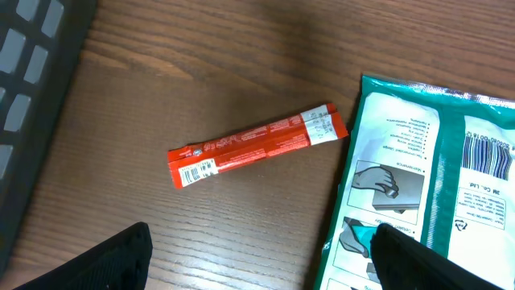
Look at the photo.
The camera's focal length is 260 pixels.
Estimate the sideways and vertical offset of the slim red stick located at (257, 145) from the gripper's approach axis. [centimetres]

Left: 0.1cm, then down: 2.8cm.

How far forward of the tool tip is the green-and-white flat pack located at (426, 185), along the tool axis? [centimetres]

9.4cm.

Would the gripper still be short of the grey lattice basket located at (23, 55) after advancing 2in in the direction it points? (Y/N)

Y.

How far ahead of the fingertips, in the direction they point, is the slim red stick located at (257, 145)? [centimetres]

13.5cm.

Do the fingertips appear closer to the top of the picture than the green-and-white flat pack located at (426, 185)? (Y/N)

N.

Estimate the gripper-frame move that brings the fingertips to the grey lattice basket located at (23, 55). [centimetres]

Left: 15.7cm, then up: 5.0cm, then forward: 11.1cm.

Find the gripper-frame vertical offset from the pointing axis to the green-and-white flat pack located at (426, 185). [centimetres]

Down: 4.2cm.

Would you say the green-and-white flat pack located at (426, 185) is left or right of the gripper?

Right.

